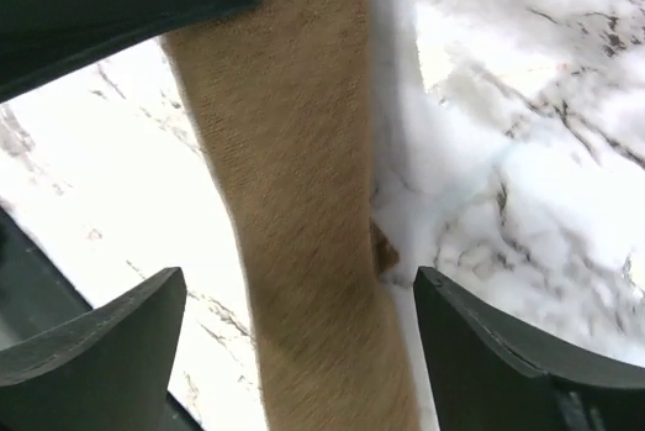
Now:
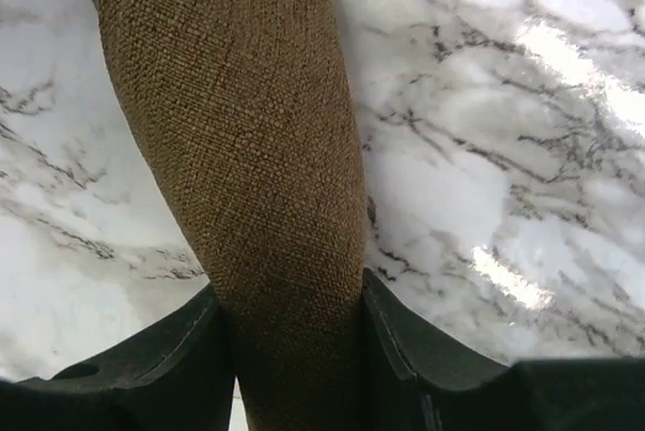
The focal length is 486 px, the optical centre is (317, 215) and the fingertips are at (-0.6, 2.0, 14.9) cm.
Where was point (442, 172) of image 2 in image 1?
[586, 170]
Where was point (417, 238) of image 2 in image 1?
[544, 232]
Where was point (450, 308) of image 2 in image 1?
[566, 309]
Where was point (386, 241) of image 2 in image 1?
[511, 229]
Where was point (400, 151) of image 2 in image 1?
[545, 143]
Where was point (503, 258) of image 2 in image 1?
[634, 271]
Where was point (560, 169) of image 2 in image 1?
out of view
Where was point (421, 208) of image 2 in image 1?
[555, 202]
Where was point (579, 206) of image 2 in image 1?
out of view
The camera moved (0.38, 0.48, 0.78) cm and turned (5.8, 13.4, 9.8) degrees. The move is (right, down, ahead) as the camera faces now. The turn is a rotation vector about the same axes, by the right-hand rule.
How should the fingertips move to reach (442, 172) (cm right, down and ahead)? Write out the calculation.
In image 1: (586, 170)
Lens distortion: small
Corrected for the turn = (586, 170) rotated by (-5.8, -13.4, -9.8) degrees = (445, 190)
Shift in y = 190 - 172 = 18 px
Pixels from centre = 190 - 215 = -25 px
Depth = (focal length * move down - pixels from centre * move ahead) / shift = (486 * 0.48 - (-25) * 0.78) / 18 = (233.28 - (-19.5)) / 18 = 252.78 / 18 = 14.0 cm
Right of the camera = (x - centre x) * depth / focal length = (442 - 317) * 14.0 / 486 = 3.6 cm
Down from the camera = (y - centre y) * depth / focal length = (172 - 215) * 14.0 / 486 = -1.2 cm
From the fingertips = (right, down, depth) - fingertips = (3.6, -1.2, 14.0) - (-0.6, 2.0, 14.9) = (4.2, -3.2, -0.9) cm
Would closing now pinch that exact spot? no
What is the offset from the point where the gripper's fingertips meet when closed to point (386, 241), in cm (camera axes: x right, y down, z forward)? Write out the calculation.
In image 1: (511, 229)
Lens distortion: small
Corrected for the turn = (511, 229) rotated by (-5.8, -13.4, -9.8) degrees = (393, 254)
Shift in y = 254 - 241 = 13 px
Pixels from centre = 254 - 215 = 39 px
Depth = (focal length * move down - pixels from centre * move ahead) / shift = (486 * 0.48 - 39 * 0.78) / 13 = (233.28 - 30.42) / 13 = 202.86 / 13 = 15.6 cm
Right of the camera = (x - centre x) * depth / focal length = (386 - 317) * 15.6 / 486 = 2.2 cm
Down from the camera = (y - centre y) * depth / focal length = (241 - 215) * 15.6 / 486 = 0.8 cm
From the fingertips = (right, down, depth) - fingertips = (2.2, 0.8, 15.6) - (-0.6, 2.0, 14.9) = (2.8, -1.2, 0.7) cm
Would closing now pinch that exact spot? maybe
